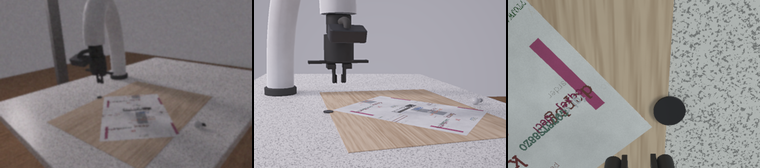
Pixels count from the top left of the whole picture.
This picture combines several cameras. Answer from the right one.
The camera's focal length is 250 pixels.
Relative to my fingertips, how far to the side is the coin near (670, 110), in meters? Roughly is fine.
Right by 0.02 m.
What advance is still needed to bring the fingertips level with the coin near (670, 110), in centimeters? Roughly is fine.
Approx. 6 cm.
